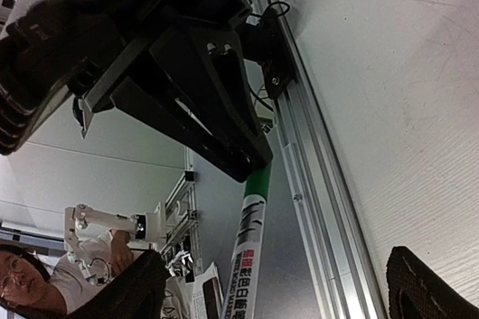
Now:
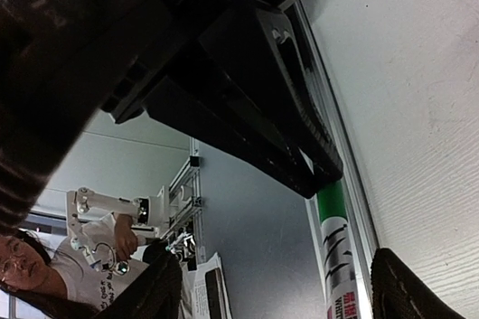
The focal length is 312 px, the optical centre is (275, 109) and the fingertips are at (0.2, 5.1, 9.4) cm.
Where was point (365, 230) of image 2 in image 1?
[351, 229]
